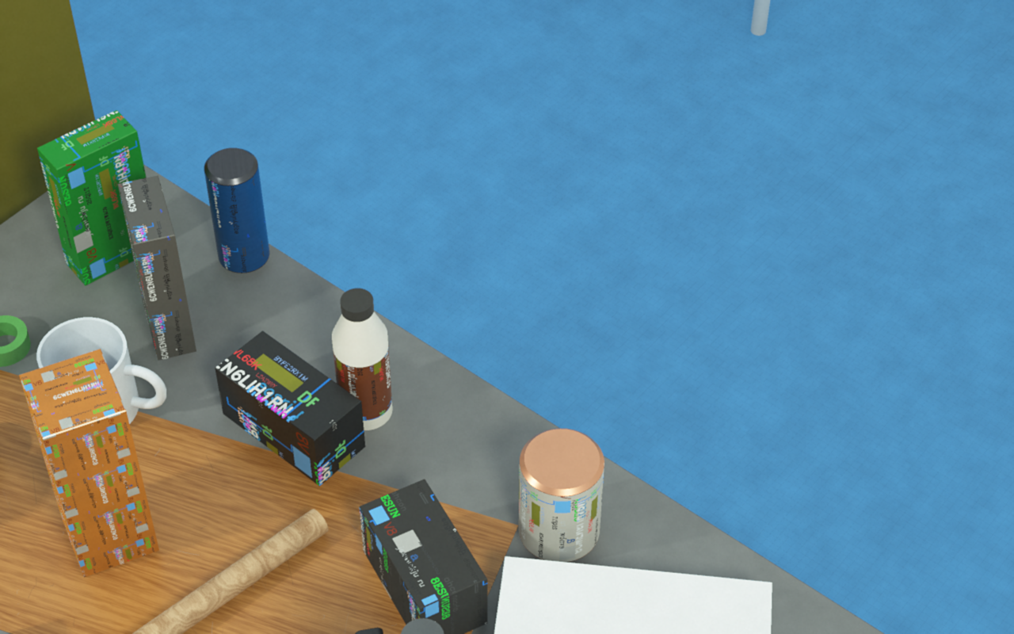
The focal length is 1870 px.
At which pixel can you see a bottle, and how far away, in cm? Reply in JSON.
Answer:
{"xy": [363, 357], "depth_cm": 171.1}

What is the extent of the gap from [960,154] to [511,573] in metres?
1.862

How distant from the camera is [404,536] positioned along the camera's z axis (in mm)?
1623

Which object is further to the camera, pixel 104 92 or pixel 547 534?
pixel 104 92

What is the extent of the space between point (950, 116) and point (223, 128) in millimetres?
1272

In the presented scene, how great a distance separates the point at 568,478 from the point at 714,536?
0.177m

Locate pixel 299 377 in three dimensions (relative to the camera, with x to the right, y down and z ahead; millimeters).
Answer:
(-193, 56, 1742)

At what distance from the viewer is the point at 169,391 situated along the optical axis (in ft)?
5.978

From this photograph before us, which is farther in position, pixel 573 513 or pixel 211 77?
pixel 211 77

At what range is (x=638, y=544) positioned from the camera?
5.595ft

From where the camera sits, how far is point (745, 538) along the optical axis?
269.3 cm

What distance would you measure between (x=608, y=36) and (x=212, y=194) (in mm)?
1699

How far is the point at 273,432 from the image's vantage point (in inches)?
68.68

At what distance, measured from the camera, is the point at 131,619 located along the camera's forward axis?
1649mm

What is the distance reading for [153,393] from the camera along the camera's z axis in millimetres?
1821

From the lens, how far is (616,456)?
9.155 feet

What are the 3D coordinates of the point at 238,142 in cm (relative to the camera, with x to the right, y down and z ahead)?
(-46.5, -30.2, 323.9)
